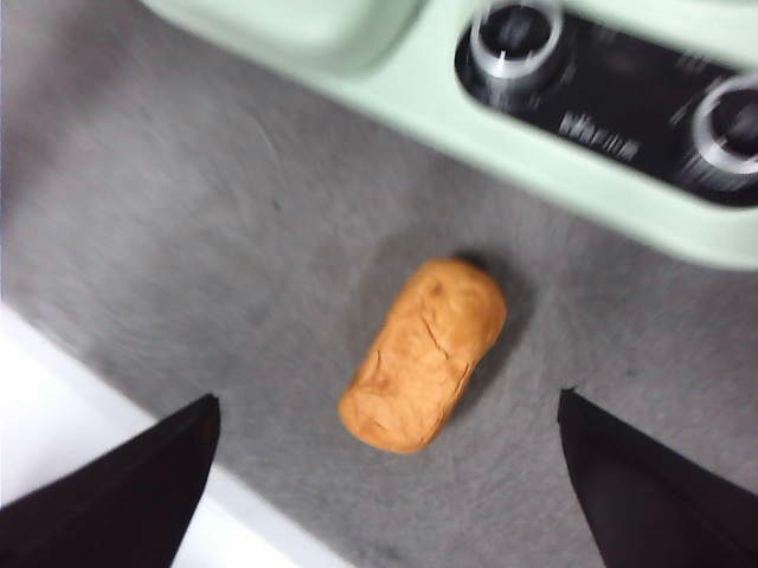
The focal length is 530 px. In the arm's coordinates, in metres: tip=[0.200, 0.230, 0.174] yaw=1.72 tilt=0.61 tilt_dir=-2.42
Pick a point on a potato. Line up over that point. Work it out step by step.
Potato: pixel (423, 356)
Spot straight below the gripper: (494, 381)
Gap right in the picture ≈ -0.021 m
Gap up in the picture ≈ 0.012 m
Picture right, in the arm's axes = (cos(yaw), sin(yaw)) = (cos(1.72), sin(1.72)) = (-0.149, 0.989)
Picture up, in the arm's axes = (-sin(yaw), cos(yaw)) = (-0.989, -0.149)
Move = gap right × picture right + gap up × picture up = -0.021 × (-0.149, 0.989) + 0.012 × (-0.989, -0.149) = (-0.009, -0.023) m
Goal = tip + move = (0.200, 0.230) + (-0.009, -0.023) = (0.191, 0.207) m
Length of the move = √((-0.009)² + (-0.023)²) = 0.025 m
Lined up already (within 0.02 m)? 0.025 ≥ 0.02, so no
